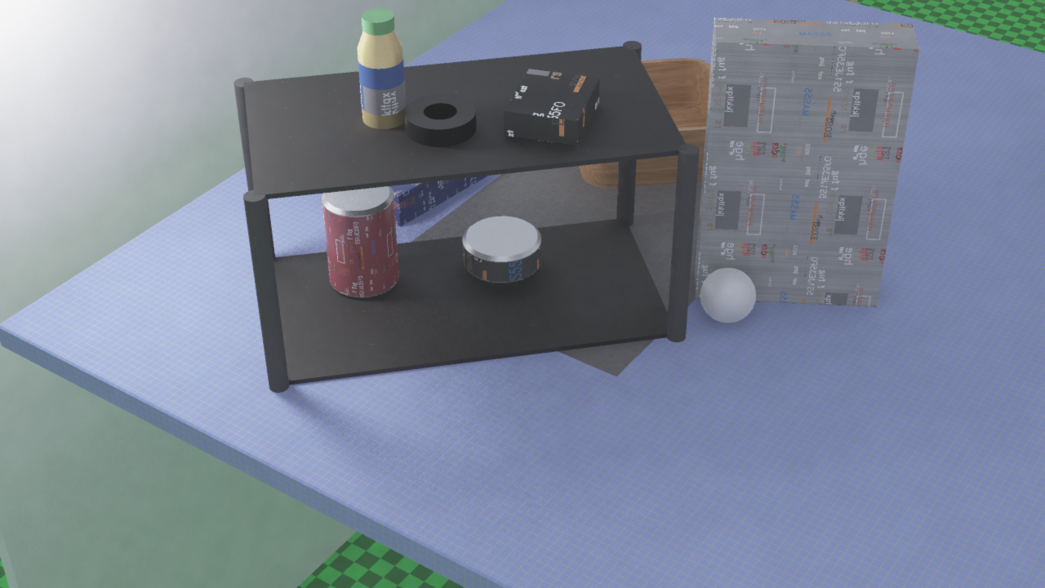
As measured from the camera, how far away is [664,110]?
1.48 m

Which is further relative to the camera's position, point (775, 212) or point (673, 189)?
point (673, 189)

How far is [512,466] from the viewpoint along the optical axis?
1.40 metres

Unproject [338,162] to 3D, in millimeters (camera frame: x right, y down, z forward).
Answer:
(-170, -121, 1405)

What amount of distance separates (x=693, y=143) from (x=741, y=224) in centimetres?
24.0

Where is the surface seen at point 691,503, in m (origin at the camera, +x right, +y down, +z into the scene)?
(0.151, 0.187, 1.358)

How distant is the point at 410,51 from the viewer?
85.83 inches

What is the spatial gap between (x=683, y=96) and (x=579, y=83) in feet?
1.56

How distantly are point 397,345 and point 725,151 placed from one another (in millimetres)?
380

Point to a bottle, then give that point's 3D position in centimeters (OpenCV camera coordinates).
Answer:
(381,71), at (-13.1, -20.7, 141.7)

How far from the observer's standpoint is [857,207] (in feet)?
4.98

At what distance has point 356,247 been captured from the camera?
5.105 feet

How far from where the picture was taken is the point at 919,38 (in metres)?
2.08

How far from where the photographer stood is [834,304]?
159.2 centimetres

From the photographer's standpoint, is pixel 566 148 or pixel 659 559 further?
pixel 566 148

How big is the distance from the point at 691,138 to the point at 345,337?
19.05 inches

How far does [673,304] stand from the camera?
1518mm

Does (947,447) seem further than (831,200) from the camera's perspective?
No
